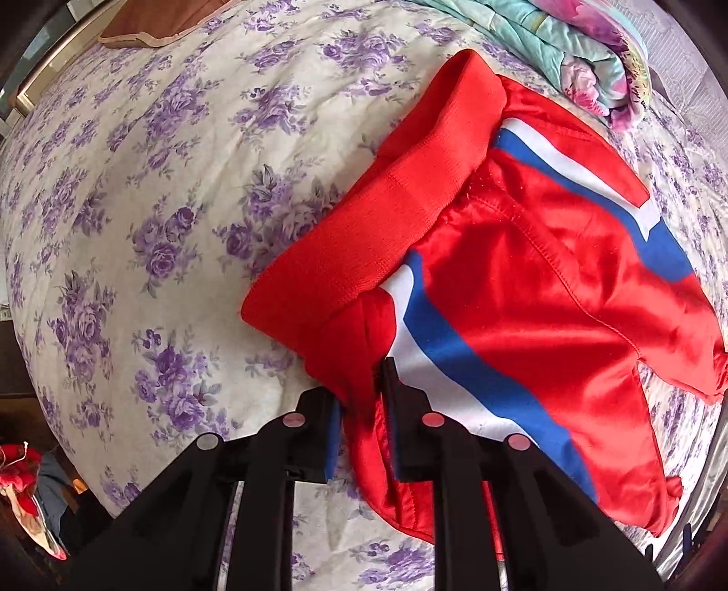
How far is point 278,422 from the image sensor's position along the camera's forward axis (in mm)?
73

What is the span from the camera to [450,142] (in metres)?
0.126

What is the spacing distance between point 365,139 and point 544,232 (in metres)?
0.111

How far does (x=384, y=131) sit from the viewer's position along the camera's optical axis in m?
0.142

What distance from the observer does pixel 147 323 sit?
11.6 cm

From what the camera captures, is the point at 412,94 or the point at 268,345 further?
the point at 412,94

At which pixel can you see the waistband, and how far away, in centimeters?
(387, 209), 12.1 centimeters

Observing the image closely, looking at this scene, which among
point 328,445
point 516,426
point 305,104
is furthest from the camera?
point 305,104

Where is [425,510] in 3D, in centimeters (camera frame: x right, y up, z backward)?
(3.0, -9.8, -10.0)

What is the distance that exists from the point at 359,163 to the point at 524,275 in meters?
0.104

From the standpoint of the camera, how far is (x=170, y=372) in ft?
0.371

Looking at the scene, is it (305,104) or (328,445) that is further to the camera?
(305,104)

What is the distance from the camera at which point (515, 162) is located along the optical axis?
0.130 metres

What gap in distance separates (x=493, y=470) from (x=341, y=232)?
0.347 feet

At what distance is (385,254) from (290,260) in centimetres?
4.1

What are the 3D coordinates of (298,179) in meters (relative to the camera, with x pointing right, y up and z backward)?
(-0.032, 0.062, -0.133)

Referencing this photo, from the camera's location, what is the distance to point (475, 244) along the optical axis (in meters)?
0.128

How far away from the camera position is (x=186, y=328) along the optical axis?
0.387 ft
